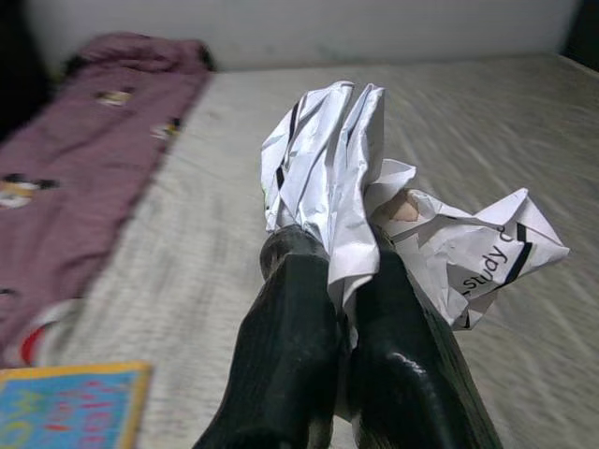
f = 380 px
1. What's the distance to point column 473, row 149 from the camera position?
0.847 meters
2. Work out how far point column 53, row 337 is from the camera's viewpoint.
0.503 meters
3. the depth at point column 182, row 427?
0.423 meters
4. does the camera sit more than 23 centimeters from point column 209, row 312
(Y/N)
Y
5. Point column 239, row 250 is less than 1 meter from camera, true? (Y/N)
Y
